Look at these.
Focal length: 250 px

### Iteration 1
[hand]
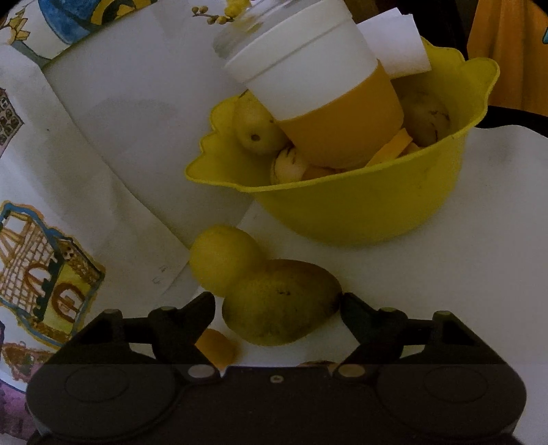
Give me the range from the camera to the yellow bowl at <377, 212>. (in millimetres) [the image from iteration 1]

Around 123 millimeters.


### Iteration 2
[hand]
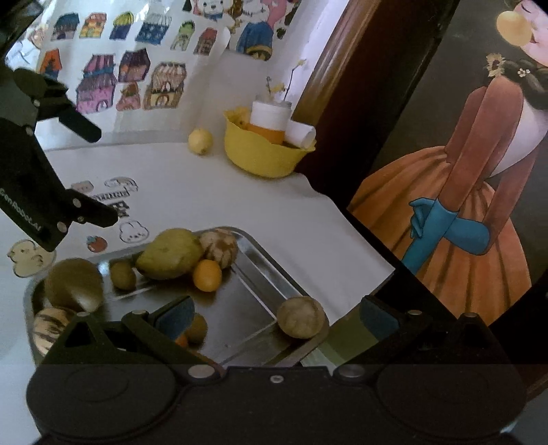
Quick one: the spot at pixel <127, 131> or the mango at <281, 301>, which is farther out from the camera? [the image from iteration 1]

The spot at pixel <127, 131> lies farther out.

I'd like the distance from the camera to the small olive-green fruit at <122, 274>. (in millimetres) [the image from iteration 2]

Roughly 224 millimeters.

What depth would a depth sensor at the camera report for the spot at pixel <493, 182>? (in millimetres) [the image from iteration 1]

Estimated at 149 millimeters.

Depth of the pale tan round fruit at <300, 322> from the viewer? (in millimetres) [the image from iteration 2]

The pale tan round fruit at <300, 322> sits about 252 millimeters away.

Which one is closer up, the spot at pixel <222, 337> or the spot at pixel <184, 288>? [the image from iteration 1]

The spot at pixel <222, 337>, it seems.

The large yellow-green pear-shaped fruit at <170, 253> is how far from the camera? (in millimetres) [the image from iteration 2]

Its depth is about 242 millimeters.

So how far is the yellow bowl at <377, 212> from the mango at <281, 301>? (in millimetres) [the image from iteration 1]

Somewhere around 68 millimeters.

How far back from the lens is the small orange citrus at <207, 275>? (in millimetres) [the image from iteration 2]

265 millimeters.

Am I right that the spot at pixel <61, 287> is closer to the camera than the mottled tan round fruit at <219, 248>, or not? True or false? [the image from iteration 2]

True.

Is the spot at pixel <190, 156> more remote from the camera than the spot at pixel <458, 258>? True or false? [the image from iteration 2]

False.

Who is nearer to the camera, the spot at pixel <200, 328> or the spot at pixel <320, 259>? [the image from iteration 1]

The spot at pixel <200, 328> is the nearer one.

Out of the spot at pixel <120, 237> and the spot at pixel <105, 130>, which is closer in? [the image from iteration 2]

The spot at pixel <120, 237> is closest.

